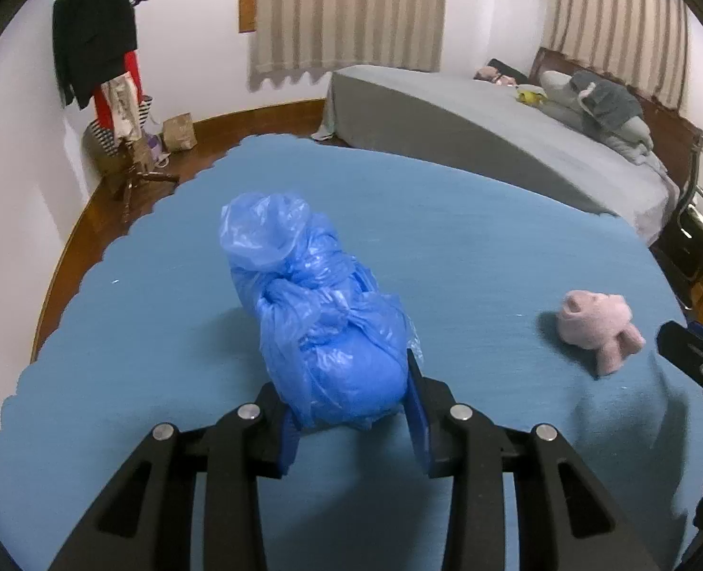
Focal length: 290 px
<question>I'd like the distance from the camera to the spot at pixel (605, 337). In cm, please.</question>
<answer>12 cm</answer>
<question>Using depth, how far is the spot at pixel (174, 304) from the spot at pixel (127, 365)? In cm, please.</question>
<answer>5 cm</answer>
<question>Out of the spot at pixel (127, 365) and the spot at pixel (302, 73), which one is the farther away?</question>
<answer>the spot at pixel (302, 73)</answer>
<question>So how far away from us is the spot at pixel (174, 304) in this picture? In cm, please.</question>
<answer>16 cm</answer>
<question>Is the spot at pixel (158, 131) nearer than 100 cm to the camera or not? True or false?</question>
<answer>false</answer>
<question>Measure how far the spot at pixel (500, 136) and the spot at pixel (158, 395) are from each other. In cm, please.</question>
<answer>91 cm</answer>
<question>which one closer to camera, the spot at pixel (500, 136) or the spot at pixel (158, 395)?</question>
<answer>the spot at pixel (158, 395)</answer>
